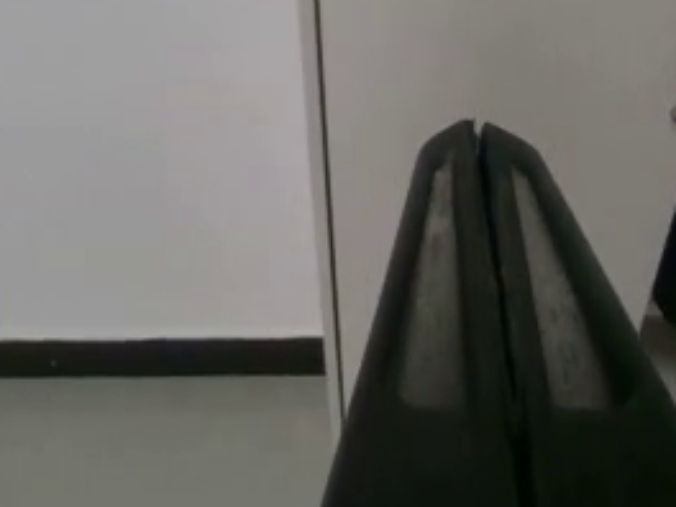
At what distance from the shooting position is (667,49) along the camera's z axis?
17.50 inches

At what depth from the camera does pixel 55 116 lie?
0.80 meters

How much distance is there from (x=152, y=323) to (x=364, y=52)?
24.67 inches

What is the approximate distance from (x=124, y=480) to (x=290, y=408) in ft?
0.64

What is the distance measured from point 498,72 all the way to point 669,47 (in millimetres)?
96

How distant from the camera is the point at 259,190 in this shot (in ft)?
2.80

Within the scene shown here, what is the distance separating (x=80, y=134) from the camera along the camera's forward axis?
81.1cm

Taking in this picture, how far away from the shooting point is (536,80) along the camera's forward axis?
45.8 cm

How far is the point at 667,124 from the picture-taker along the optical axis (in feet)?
1.58

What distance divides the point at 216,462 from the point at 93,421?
157 millimetres

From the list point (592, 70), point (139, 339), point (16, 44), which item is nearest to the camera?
point (592, 70)

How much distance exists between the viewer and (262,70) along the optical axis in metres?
0.75

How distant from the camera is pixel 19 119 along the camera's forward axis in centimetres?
80.0

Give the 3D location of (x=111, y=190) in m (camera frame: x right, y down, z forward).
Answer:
(-0.226, -0.064, 0.859)

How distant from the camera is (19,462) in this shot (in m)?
0.98

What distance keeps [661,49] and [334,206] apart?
21.2 centimetres

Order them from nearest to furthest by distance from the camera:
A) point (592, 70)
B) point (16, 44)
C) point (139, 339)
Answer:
point (592, 70) < point (16, 44) < point (139, 339)

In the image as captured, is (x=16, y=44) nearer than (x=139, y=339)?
Yes

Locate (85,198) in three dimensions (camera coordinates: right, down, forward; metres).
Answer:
(-0.253, -0.057, 0.865)

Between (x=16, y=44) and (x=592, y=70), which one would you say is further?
(x=16, y=44)

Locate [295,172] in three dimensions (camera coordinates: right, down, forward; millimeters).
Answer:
(-41, -80, 832)
